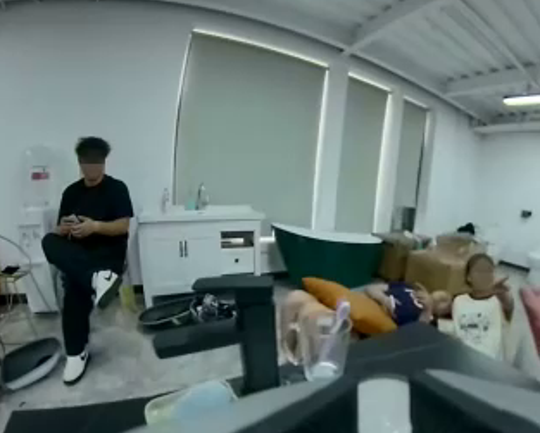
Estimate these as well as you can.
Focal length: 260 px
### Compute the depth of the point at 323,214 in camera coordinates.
2.98m

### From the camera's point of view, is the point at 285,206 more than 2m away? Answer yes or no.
yes

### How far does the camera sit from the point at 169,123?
2.50m

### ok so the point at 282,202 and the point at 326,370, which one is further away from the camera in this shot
the point at 282,202

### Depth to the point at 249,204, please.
2.84m

